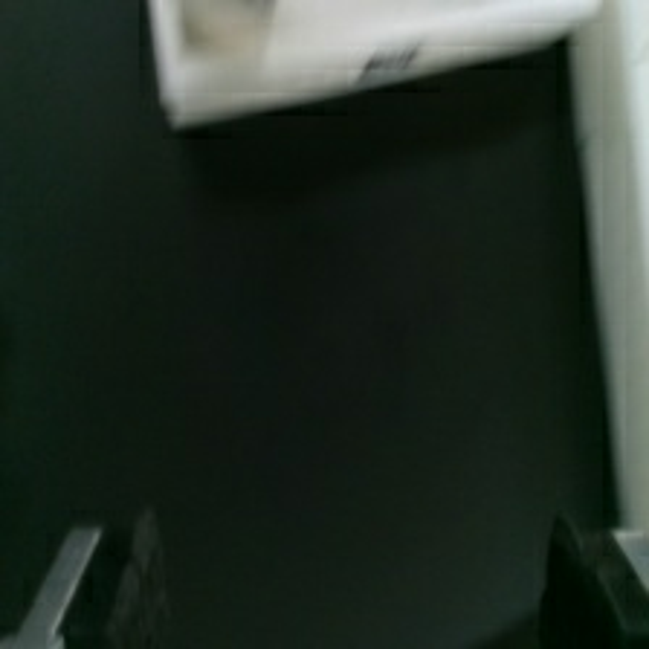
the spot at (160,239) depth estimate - 167 millimeters.
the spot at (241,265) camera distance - 174 millimeters.
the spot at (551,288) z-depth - 202 millimeters.
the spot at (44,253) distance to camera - 159 millimeters.
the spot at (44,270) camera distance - 159 millimeters.
